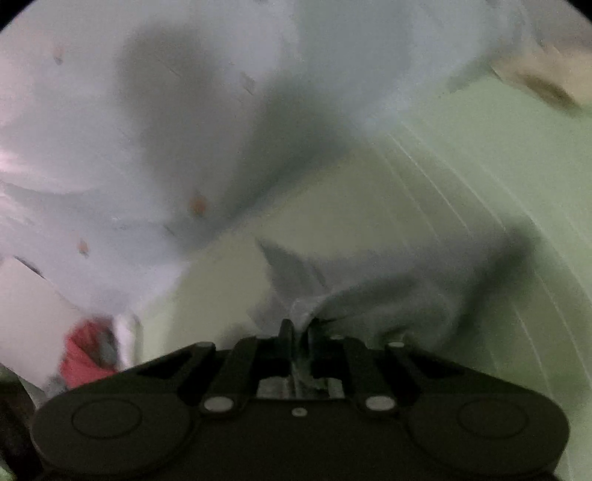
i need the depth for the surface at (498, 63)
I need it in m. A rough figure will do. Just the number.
0.36
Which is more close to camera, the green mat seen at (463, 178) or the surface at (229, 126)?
green mat seen at (463, 178)
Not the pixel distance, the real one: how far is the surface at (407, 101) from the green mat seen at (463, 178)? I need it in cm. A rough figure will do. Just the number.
27
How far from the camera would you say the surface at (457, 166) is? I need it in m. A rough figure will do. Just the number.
0.33
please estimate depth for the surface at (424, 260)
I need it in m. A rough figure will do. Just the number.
0.26
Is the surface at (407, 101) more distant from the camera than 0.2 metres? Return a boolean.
True
